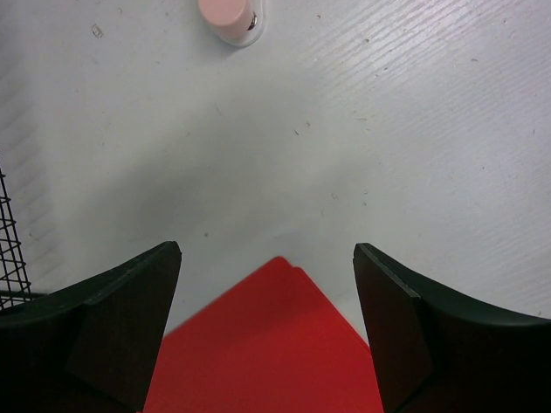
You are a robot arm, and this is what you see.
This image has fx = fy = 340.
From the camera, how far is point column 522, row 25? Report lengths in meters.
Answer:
0.170 m or so.
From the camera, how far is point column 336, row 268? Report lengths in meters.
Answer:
0.220 m or so.
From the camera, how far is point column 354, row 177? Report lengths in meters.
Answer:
0.201 m or so.
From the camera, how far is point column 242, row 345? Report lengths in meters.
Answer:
0.245 m or so.
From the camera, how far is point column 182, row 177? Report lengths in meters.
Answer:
0.211 m or so.
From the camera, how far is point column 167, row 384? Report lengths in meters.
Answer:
0.264 m or so.
